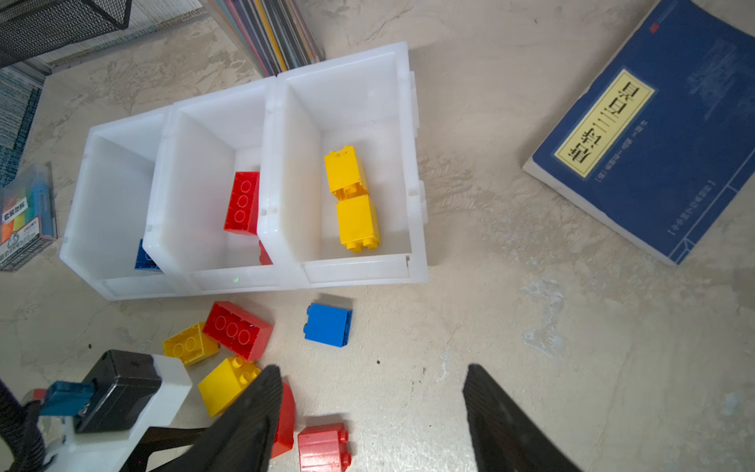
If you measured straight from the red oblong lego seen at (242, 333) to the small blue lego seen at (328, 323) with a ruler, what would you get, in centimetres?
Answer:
approximately 9.1 cm
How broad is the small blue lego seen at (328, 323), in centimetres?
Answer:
approximately 4.1 cm
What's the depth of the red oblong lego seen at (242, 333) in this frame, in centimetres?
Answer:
approximately 26.5 cm
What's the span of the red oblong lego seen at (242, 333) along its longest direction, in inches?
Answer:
approximately 2.7 in
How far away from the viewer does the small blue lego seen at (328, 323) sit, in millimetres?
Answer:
approximately 250 mm
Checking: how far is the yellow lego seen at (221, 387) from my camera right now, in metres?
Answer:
approximately 0.246 m
